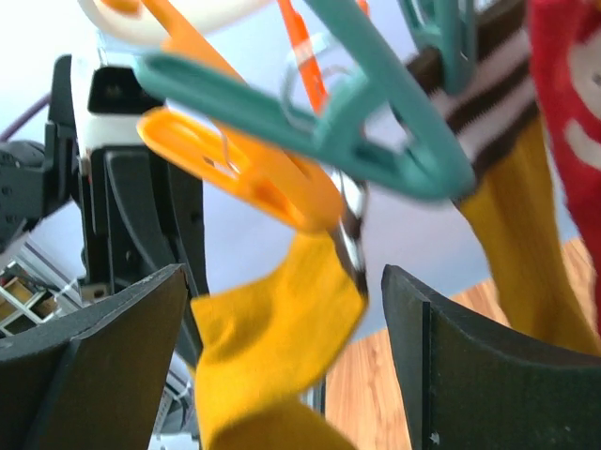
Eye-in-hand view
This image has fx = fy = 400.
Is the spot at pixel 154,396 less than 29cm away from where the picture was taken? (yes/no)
Yes.
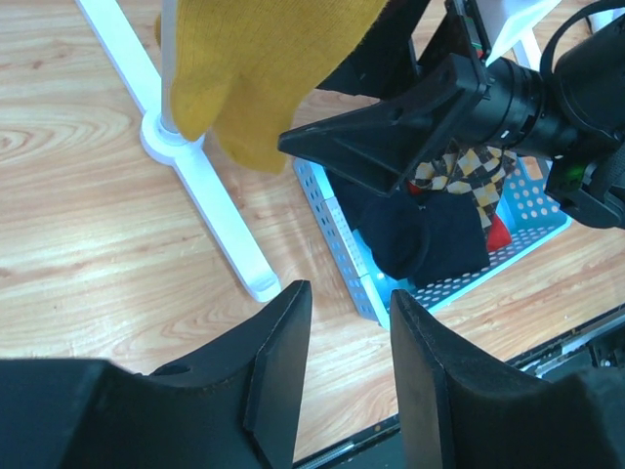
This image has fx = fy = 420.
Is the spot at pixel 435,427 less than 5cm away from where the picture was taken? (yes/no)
No.
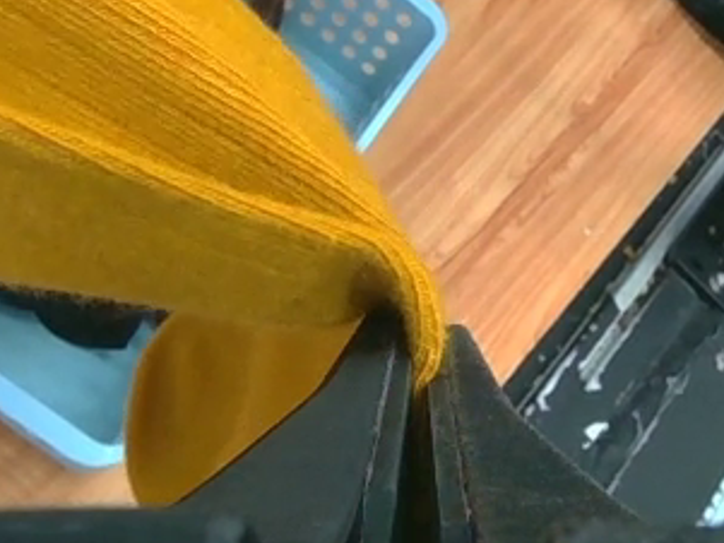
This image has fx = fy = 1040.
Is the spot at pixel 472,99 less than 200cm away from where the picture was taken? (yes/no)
Yes.
